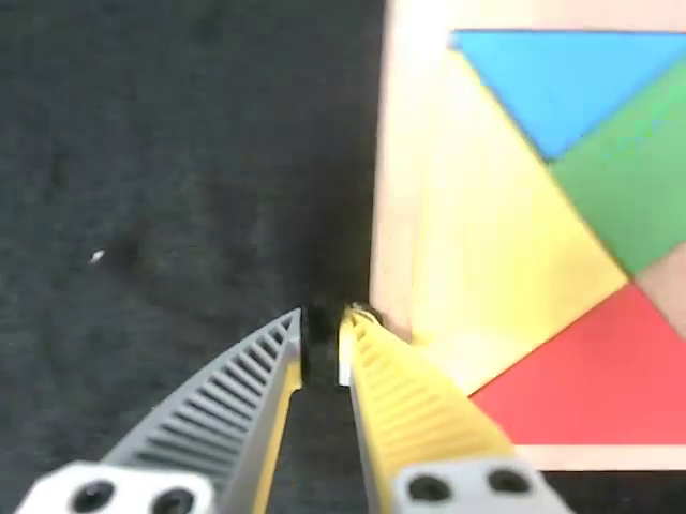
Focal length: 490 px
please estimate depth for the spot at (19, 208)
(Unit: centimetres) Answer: roughly 11.5 cm
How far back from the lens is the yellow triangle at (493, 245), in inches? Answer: roughly 4.5 in
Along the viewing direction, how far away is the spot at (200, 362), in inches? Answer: roughly 5.2 in
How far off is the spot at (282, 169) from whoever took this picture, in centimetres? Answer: roughly 11.2 cm
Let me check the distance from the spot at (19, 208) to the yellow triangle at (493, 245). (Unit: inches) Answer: roughly 4.4 in
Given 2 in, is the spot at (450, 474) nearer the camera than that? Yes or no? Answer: no
